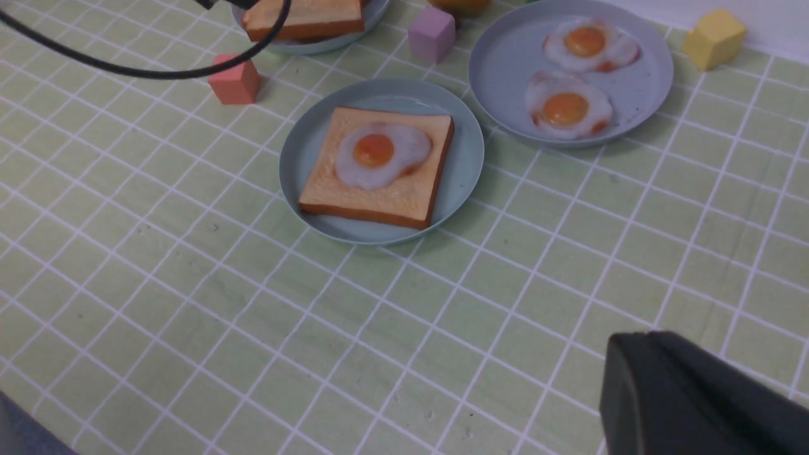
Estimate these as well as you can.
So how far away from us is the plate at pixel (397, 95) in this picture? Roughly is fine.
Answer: 56 centimetres
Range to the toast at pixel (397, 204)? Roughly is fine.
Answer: 48 centimetres
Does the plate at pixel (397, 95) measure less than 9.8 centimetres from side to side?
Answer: no
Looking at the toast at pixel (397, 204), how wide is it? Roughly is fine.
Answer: 11 centimetres
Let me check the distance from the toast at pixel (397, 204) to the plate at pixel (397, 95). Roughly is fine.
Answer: 14 centimetres
